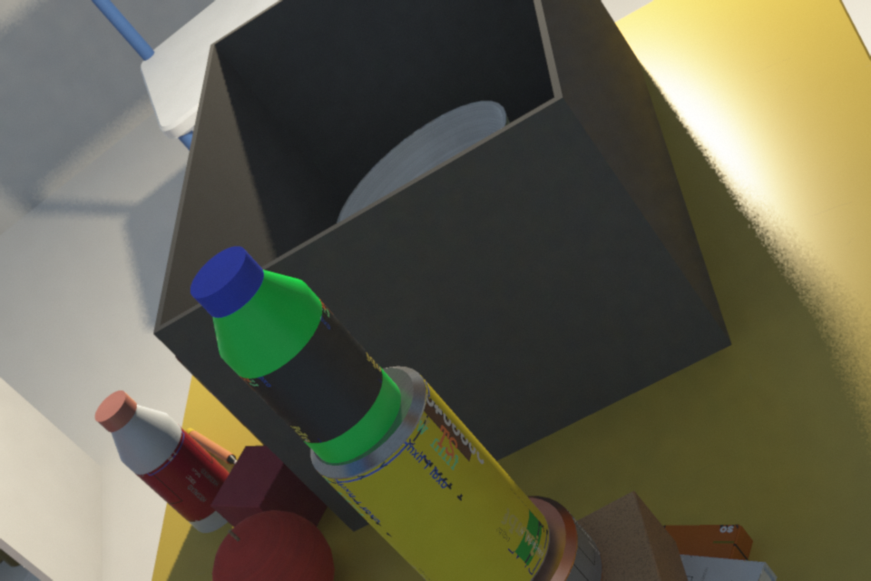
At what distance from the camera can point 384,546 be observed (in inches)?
38.26

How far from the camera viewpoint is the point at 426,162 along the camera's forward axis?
120.9cm

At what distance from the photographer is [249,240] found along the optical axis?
107.3 cm

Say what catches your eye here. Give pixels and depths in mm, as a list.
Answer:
- pen (212, 447): 1173 mm

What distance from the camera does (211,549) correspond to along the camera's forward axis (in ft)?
3.569

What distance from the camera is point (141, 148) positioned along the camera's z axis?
381.2 centimetres

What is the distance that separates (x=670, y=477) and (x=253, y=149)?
1.589 ft

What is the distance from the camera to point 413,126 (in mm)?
1260

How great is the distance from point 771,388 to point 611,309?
110 mm

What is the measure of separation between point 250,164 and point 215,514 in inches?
11.13

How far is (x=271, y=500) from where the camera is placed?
100.1cm

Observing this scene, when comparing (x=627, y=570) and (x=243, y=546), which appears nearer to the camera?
(x=627, y=570)

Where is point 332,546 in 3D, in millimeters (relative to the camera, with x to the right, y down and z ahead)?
(-74, 183, 1005)

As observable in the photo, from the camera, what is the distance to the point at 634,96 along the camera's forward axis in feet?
3.559

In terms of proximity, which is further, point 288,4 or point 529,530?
point 288,4

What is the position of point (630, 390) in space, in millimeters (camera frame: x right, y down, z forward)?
(129, 67, 932)

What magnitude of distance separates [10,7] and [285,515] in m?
3.079
